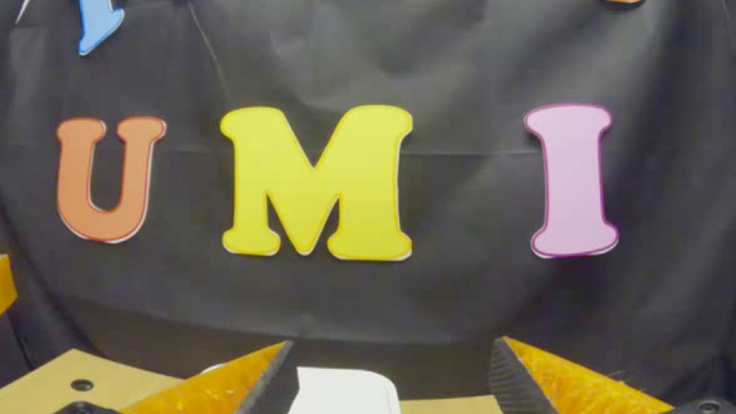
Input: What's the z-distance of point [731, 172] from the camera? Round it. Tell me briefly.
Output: Maybe 56 cm.
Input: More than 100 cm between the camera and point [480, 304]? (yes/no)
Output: No.
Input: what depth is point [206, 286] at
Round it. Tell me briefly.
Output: Approximately 71 cm.
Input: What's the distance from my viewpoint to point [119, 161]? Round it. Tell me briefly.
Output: Close to 71 cm.
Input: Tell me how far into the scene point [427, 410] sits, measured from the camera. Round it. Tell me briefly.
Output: Estimated at 68 cm.
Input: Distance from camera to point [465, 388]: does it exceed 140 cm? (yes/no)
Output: No.
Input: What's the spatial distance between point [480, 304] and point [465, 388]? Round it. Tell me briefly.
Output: About 22 cm, straight-line.
